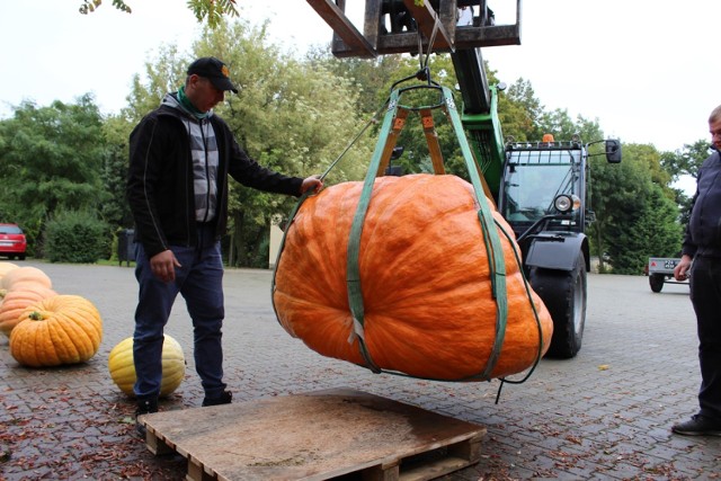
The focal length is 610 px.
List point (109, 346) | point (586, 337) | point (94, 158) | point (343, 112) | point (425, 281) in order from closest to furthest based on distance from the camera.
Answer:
point (425, 281), point (109, 346), point (586, 337), point (343, 112), point (94, 158)

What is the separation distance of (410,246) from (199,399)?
8.06 feet

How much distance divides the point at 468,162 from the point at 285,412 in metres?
1.68

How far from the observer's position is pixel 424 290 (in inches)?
114

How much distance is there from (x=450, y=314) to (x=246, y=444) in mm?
1120

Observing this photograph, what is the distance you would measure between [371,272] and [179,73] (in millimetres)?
23155

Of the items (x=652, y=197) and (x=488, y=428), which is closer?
(x=488, y=428)

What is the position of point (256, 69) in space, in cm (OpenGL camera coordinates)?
(-400, 657, -2353)

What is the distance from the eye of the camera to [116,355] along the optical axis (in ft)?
14.7

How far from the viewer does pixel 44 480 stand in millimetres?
2971

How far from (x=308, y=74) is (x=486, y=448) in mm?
23016

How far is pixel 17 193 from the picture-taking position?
103 ft

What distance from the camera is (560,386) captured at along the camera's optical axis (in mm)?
5180

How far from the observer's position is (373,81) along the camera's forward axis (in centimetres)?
4400

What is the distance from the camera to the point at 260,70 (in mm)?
23578

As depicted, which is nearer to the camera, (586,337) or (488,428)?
(488,428)

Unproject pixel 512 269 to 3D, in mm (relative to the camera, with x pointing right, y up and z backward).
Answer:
(754, -146, -3053)

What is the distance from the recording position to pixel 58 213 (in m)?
31.0

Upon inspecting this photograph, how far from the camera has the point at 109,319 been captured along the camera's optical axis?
880 cm

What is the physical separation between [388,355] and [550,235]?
388 cm

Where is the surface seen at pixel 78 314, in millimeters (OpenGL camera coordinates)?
(-2587, -682, -5625)

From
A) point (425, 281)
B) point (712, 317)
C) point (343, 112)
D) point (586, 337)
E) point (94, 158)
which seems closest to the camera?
point (425, 281)

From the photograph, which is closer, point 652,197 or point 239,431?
point 239,431
